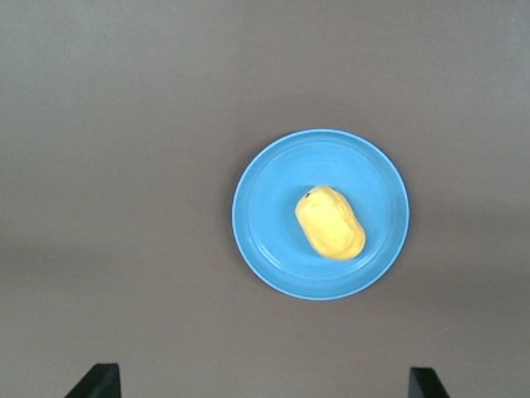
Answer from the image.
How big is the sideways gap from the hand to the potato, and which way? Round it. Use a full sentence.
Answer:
To be in line with the potato, the fingertips should slide 2 inches right.
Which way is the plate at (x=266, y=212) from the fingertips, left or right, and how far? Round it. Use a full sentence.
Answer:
To be in line with the plate, the fingertips should slide 1 inch left.
